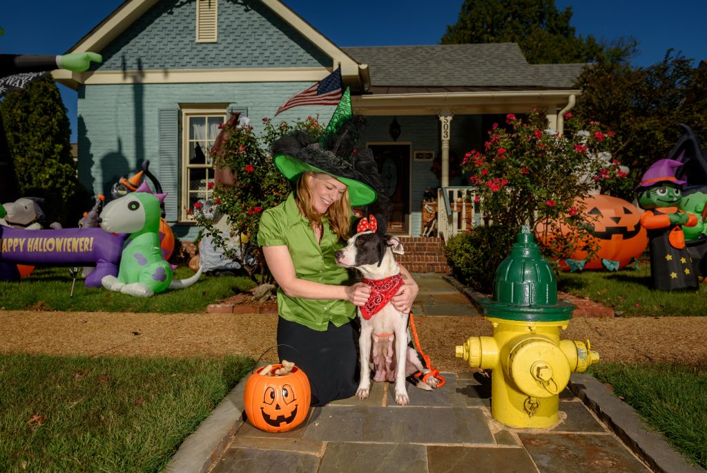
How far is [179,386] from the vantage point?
11.0ft

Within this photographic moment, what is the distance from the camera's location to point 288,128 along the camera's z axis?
751cm

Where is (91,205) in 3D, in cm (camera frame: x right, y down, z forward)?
(-622, -73, 1141)

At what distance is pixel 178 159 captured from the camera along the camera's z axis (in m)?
11.2

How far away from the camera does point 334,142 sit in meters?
2.94

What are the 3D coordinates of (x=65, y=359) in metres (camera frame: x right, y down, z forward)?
(-2.46, 1.05, 4.10)

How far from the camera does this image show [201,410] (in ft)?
9.41

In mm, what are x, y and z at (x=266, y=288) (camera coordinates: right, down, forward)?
(-1194, 713, 6570)

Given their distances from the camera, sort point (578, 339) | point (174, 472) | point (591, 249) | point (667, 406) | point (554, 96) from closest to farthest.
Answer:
1. point (174, 472)
2. point (667, 406)
3. point (578, 339)
4. point (591, 249)
5. point (554, 96)

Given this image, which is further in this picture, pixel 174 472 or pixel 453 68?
pixel 453 68

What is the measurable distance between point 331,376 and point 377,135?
10.9 m

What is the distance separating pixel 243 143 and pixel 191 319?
2387mm

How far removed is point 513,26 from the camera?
110ft

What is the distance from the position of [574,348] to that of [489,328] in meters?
2.69

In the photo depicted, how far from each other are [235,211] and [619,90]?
11271 mm

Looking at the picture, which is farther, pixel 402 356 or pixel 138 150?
pixel 138 150

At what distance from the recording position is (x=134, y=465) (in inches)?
87.7

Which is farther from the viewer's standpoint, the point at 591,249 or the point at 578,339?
the point at 591,249

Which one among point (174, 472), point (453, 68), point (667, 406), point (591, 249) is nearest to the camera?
point (174, 472)

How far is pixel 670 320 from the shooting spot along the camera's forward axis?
5.79 metres

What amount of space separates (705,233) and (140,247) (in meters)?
8.54

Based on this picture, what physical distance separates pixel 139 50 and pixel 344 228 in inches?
410

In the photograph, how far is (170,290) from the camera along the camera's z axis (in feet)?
24.3
